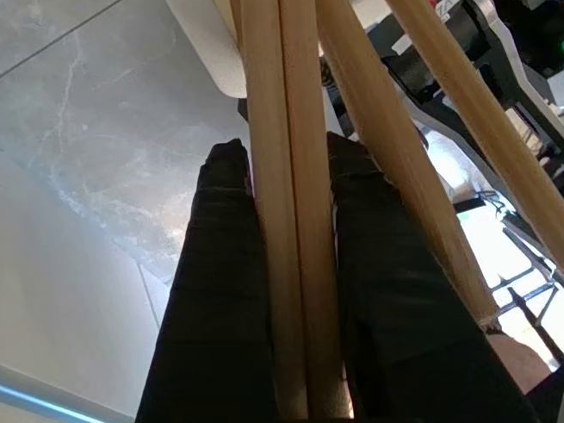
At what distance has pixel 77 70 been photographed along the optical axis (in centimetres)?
73.6

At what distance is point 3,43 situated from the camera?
0.66m

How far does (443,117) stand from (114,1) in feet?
1.53

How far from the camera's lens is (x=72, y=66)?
0.73 m

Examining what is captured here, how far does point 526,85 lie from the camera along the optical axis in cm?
78.0

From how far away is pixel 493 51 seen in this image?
0.75m

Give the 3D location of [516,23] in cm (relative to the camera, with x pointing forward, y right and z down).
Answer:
(81.7, 33.6, -27.2)

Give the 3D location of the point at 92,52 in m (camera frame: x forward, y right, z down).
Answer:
(0.730, -0.257, -0.214)

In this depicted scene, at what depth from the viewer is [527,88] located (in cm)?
77.7

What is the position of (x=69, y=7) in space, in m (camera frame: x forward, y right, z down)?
(0.669, -0.267, -0.256)

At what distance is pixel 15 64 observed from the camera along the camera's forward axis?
68.6 centimetres

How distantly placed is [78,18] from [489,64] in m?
0.55

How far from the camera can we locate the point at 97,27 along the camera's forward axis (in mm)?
707

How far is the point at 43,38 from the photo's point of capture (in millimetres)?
681
